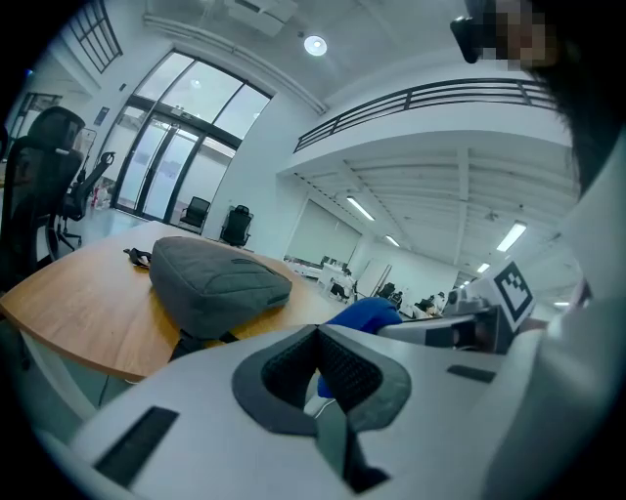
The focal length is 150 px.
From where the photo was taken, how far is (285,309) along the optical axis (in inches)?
20.38

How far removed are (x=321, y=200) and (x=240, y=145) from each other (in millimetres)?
2864

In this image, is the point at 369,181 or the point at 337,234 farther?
the point at 337,234

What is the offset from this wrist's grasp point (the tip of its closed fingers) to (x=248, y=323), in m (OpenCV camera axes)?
(-0.185, 0.140, 0.242)

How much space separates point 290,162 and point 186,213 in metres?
2.736

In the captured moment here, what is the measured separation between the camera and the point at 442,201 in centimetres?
213.1

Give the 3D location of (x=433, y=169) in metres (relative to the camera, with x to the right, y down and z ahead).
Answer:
(1.675, -1.167, 1.600)

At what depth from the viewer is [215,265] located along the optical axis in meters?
0.267

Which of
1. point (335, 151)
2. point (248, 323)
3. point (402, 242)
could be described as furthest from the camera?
point (402, 242)

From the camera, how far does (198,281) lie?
21.2cm

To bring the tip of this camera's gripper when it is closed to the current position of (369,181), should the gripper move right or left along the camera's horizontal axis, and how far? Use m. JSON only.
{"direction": "right", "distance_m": 1.111}

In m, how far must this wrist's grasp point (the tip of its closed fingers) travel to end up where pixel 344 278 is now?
3.885

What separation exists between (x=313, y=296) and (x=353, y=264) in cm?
595.7

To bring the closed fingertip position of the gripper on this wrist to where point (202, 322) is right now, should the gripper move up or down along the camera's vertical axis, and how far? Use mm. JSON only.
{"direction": "down", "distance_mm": 73}

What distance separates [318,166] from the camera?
2.632 meters

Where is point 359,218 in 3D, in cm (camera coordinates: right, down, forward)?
(173.7, -131.6, 562.3)

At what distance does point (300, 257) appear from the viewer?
194.53 inches

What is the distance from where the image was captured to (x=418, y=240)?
187.64 inches

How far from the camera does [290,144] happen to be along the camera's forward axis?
141.86 inches

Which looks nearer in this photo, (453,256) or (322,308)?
(322,308)

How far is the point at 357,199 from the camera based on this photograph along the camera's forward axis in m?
3.884

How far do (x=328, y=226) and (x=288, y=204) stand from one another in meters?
1.714

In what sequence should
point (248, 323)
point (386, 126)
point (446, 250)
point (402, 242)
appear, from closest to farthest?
1. point (248, 323)
2. point (386, 126)
3. point (446, 250)
4. point (402, 242)

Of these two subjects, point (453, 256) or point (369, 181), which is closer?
point (369, 181)

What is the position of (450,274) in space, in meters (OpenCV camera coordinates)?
(5.123, 0.891, 4.429)

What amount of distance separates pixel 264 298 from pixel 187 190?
4.169 metres

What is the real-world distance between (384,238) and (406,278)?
197.6 cm
